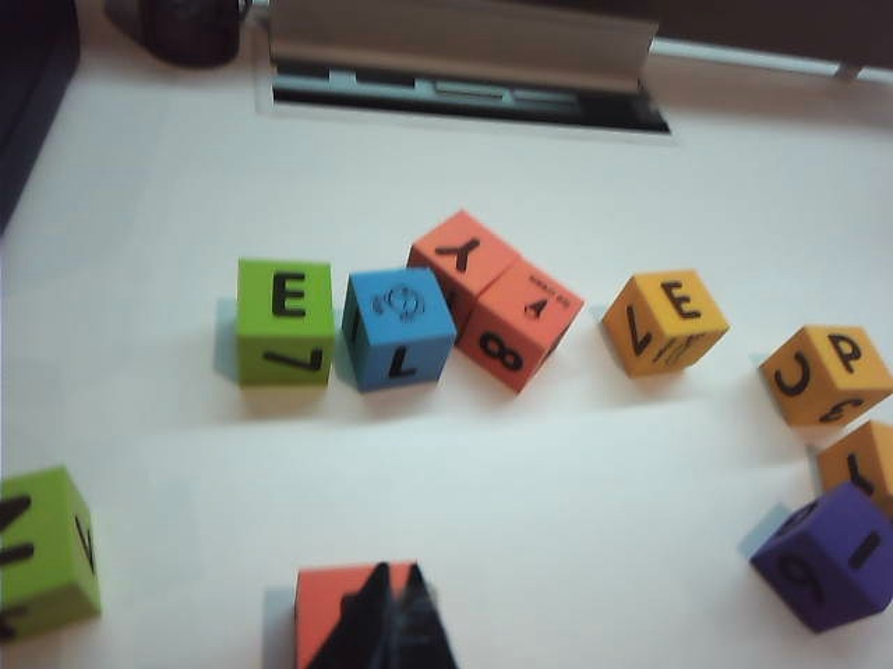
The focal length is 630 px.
how far is the green block near 286,319 in front of gripper along the direction its pointing
Tell me briefly.
22.9 centimetres more.
What direction, left or right, puts the gripper in line with the green block near 286,319? Tell me briefly.
Left!
Tell me the sideways offset of the purple block near 826,560 relative to the end effector. Tell me briefly.
Estimate: 19.8 centimetres right.
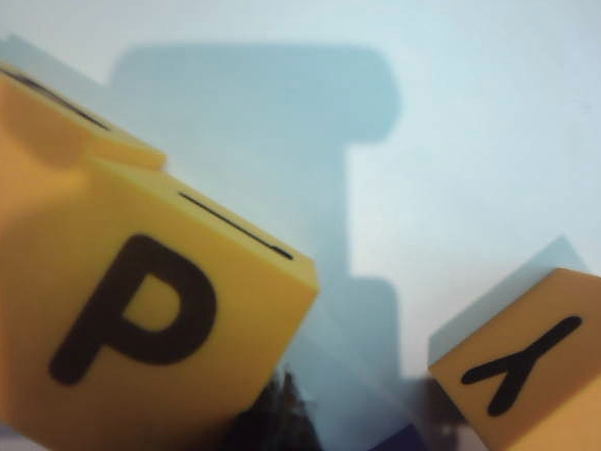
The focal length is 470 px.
how far is the yellow block near 146,311 in front of gripper along the direction its pointing
Tell me briefly.
0.5 centimetres more.
What direction, left or right, puts the gripper in line with the yellow block near 146,311? Tell me briefly.
Left!
